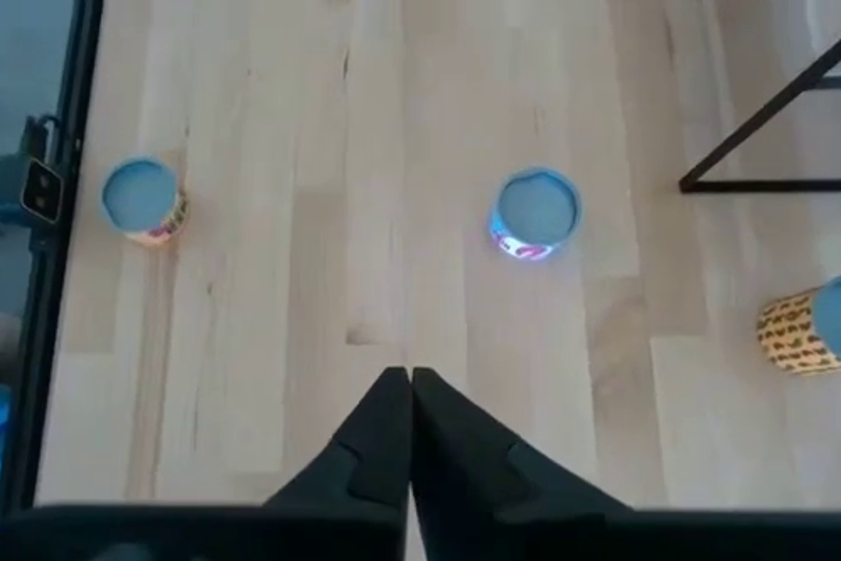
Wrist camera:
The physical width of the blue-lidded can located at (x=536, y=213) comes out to 73mm.
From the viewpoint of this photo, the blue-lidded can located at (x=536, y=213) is 422mm away.
